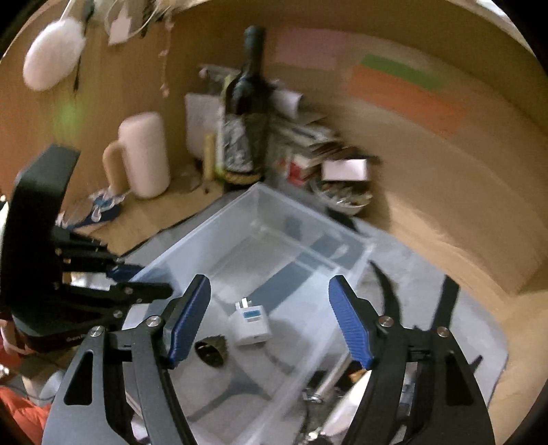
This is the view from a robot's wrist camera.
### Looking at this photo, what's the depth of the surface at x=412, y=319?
Around 22.1 centimeters.

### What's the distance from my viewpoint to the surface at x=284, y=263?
Around 27.3 centimeters.

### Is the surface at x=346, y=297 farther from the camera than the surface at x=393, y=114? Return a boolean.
False

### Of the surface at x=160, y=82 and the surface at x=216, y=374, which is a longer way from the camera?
The surface at x=160, y=82.

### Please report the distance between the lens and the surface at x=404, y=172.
Around 30.8 centimeters.

